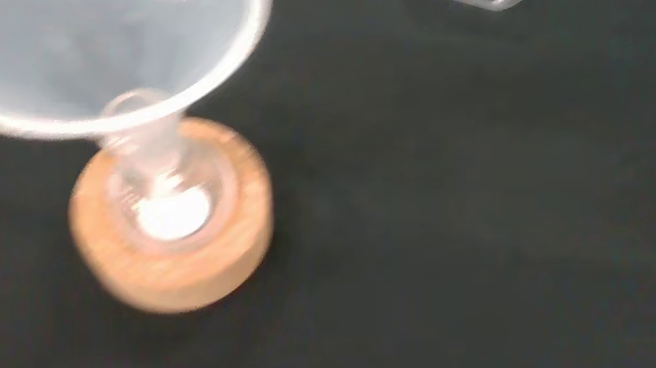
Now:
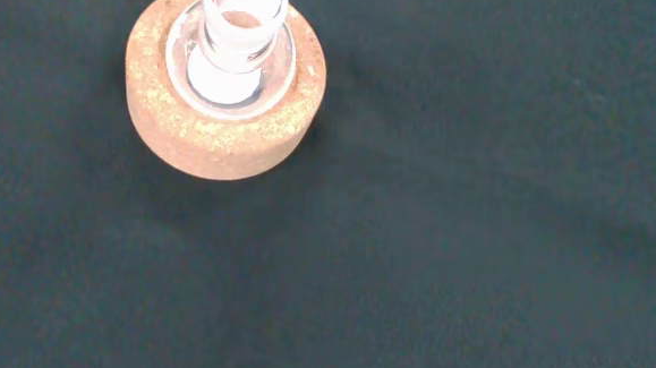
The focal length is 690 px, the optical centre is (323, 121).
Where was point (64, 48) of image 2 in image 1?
[29, 213]
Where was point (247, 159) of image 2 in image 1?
[204, 285]
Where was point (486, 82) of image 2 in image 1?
[437, 154]
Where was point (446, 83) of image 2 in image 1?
[398, 164]
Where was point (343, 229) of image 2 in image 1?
[315, 332]
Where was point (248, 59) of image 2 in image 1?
[180, 194]
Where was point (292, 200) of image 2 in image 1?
[261, 314]
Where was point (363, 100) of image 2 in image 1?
[318, 199]
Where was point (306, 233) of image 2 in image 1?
[279, 344]
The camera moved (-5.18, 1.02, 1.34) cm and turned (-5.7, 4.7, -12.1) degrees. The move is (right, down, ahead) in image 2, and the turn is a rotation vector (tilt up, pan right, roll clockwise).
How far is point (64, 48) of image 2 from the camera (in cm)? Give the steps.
In image 1: (29, 213)
Lens distortion: small
Without the rotation = (29, 213) rotated by (5.7, -4.7, 12.1) degrees = (-45, 75)
Shift in x = -45 - 64 = -109 px
Pixels from centre = -45 - 323 = -368 px
Depth = (focal length * move right - pixels from centre * move ahead) / shift = (690 * (-5.18) - (-368) * 1.34) / (-109) = (-3574.2 - (-493.12)) / (-109) = -3081.08 / (-109) = 28.3 cm
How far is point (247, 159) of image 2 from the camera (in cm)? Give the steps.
In image 1: (204, 285)
Lens distortion: small
Without the rotation = (204, 285) rotated by (5.7, -4.7, 12.1) degrees = (123, 182)
Shift in x = 123 - 247 = -124 px
Pixels from centre = 123 - 323 = -200 px
Depth = (focal length * move right - pixels from centre * move ahead) / shift = (690 * (-5.18) - (-200) * 1.34) / (-124) = (-3574.2 - (-268)) / (-124) = -3306.2 / (-124) = 26.7 cm
